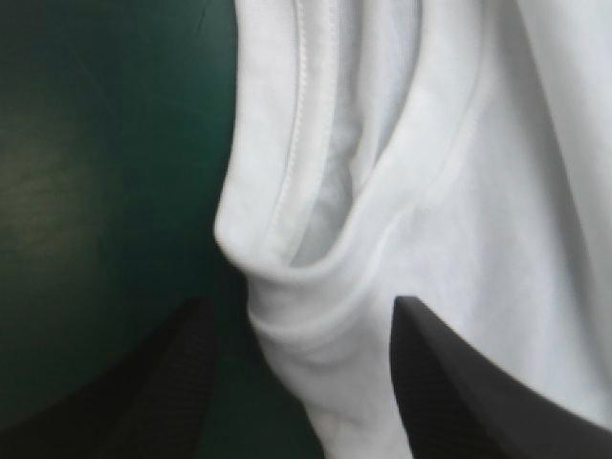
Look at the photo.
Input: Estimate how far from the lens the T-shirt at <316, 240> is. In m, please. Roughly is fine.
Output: approx. 0.14 m
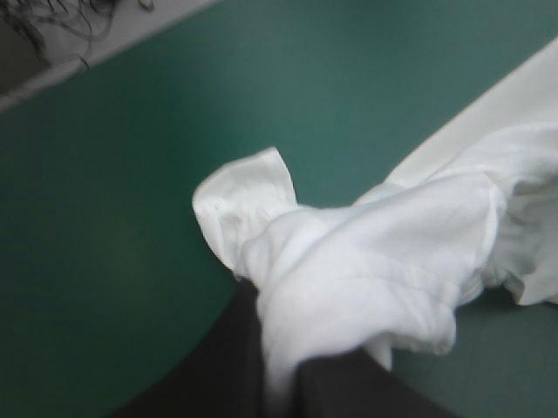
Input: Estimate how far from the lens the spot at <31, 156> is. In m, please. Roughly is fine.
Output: approx. 0.54 m
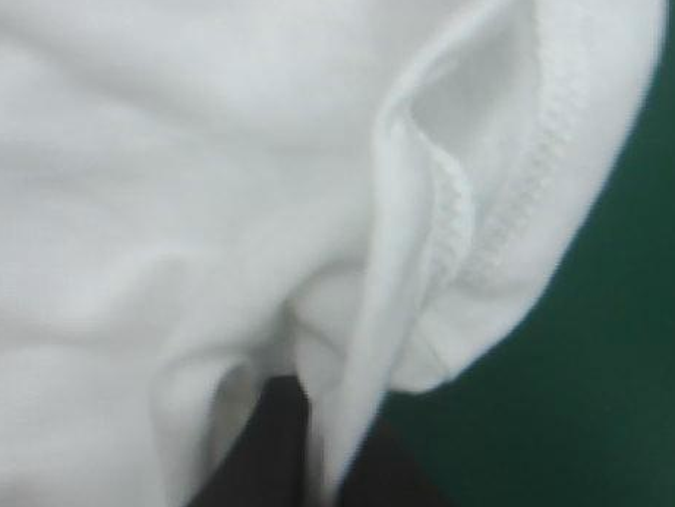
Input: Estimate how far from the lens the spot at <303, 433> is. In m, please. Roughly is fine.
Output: approx. 0.10 m
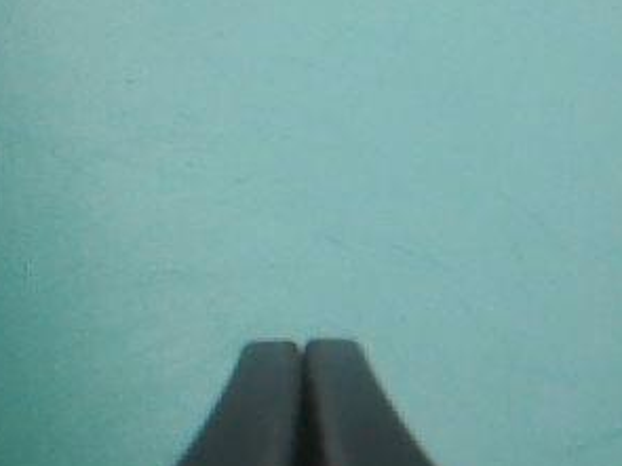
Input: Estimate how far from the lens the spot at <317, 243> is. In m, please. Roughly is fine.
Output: approx. 0.39 m
